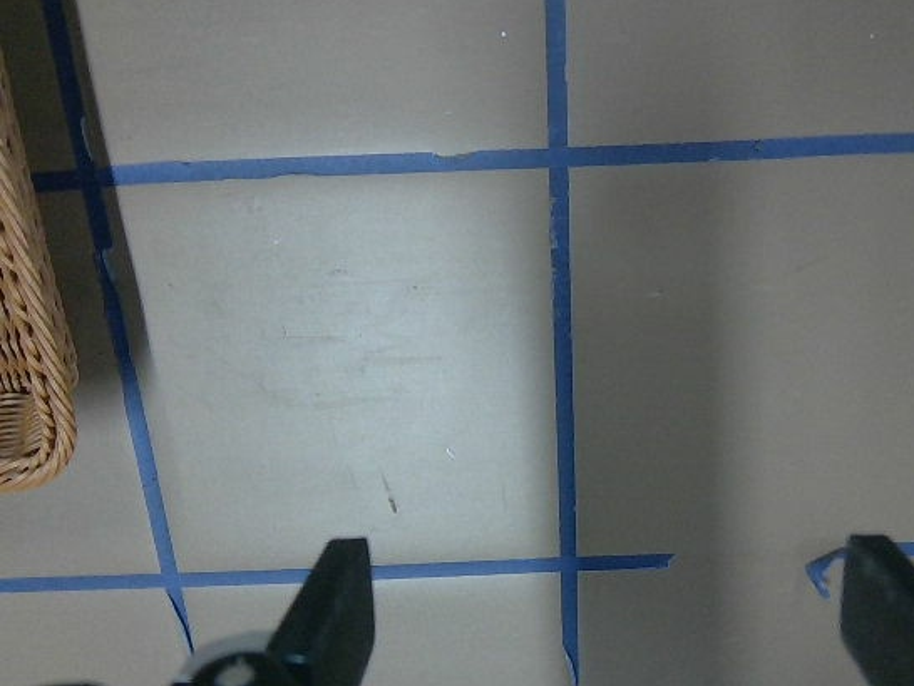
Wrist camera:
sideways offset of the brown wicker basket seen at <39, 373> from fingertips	Left: 25 centimeters
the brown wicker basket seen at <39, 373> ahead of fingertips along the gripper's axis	20 centimeters
